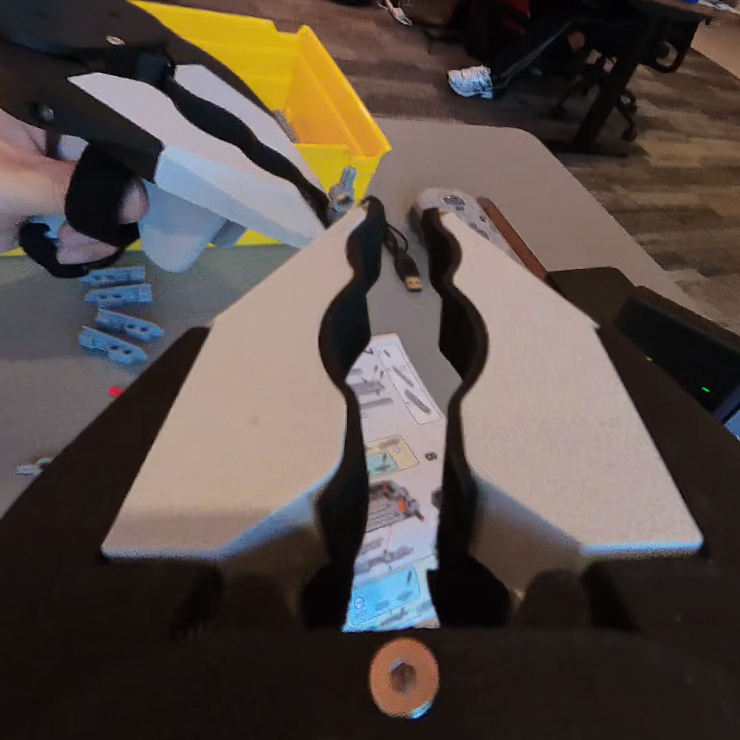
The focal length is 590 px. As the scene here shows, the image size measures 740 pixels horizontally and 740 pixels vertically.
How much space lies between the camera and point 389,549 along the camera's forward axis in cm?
32.2

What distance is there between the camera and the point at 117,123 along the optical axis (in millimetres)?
182

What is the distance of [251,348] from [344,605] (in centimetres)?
23.7

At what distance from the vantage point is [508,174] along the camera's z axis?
65.6 cm

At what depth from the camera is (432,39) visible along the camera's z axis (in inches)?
111.84

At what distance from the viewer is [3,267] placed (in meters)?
0.393

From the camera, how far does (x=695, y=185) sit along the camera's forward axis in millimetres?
2535

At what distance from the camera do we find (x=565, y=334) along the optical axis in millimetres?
92

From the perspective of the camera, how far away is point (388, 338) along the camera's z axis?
1.440ft

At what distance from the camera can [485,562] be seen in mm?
82

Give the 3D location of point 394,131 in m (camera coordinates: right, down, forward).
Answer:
(0.030, -0.278, 0.649)

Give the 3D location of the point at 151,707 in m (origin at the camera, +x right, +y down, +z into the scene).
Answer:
(-0.017, 0.026, 0.056)

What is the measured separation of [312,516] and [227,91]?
20.7 cm

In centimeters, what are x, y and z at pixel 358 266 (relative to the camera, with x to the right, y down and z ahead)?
(-0.2, -2.0, 11.0)
